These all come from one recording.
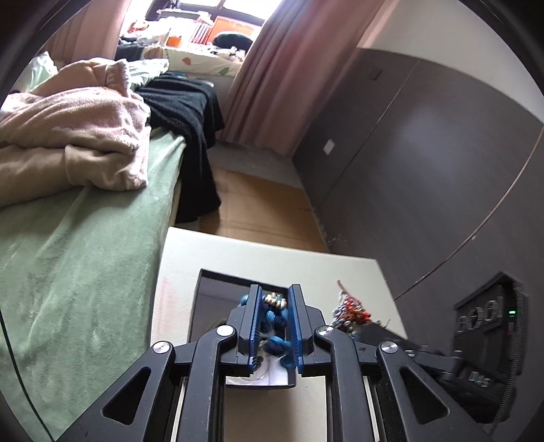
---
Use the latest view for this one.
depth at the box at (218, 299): 8.3 inches
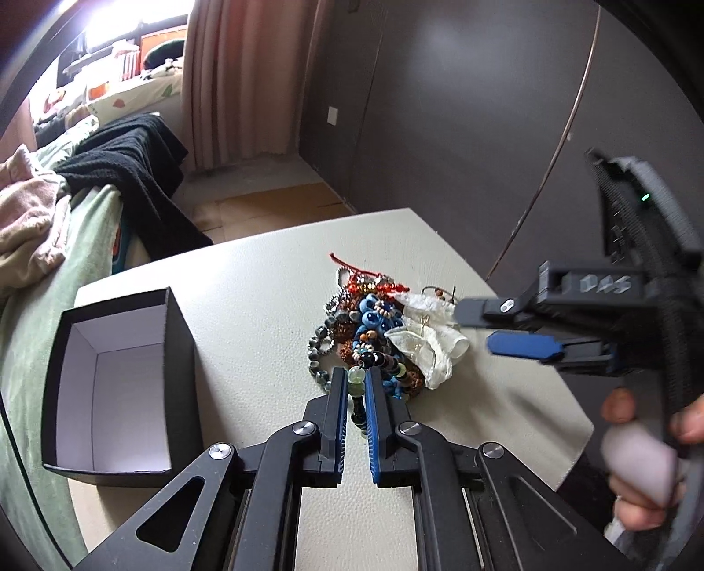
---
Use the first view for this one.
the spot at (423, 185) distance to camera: 25.0 inches
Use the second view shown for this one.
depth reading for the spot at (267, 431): 6.0 inches
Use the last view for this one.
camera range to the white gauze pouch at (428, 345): 7.0 inches
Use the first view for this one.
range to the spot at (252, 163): 55.6 inches
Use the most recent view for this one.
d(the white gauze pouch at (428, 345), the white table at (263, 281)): 5.9 inches
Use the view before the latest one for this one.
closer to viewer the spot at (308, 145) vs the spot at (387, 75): the spot at (387, 75)
